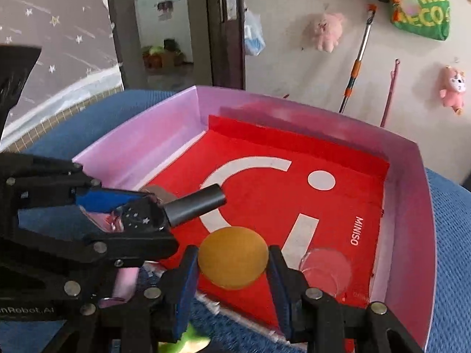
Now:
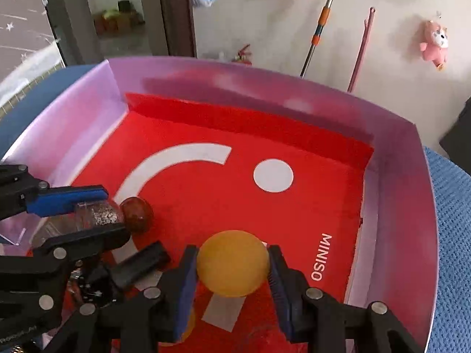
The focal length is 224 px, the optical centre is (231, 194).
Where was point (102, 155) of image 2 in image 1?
[185, 157]
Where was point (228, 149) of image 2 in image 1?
[289, 162]
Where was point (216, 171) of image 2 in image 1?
[281, 175]
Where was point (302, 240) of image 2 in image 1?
[342, 221]
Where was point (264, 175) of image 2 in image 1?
[315, 179]
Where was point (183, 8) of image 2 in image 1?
[237, 54]
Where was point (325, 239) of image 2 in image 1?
[358, 222]
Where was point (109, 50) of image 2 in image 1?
[153, 85]
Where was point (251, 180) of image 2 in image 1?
[306, 182]
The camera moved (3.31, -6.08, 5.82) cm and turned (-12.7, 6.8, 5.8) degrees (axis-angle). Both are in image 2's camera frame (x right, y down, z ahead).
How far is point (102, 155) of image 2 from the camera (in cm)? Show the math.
In image 1: (185, 157)
Lens distortion: too large to triangulate
Depth by eye ≈ 20.1 cm
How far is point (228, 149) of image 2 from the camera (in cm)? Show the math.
In image 1: (289, 162)
Lens distortion: small
Without the rotation = (289, 162) rotated by (12.7, -6.8, -5.8) degrees = (258, 105)
Shift in y = 105 - 149 = -44 px
Pixels from centre = 105 - 194 = -89 px
Depth = (focal length * move down - pixels from centre * move ahead) / shift = (224 * (-6.08) - (-89) * 5.82) / (-44) = (-1361.92 - (-517.98)) / (-44) = -843.94 / (-44) = 19.2 cm
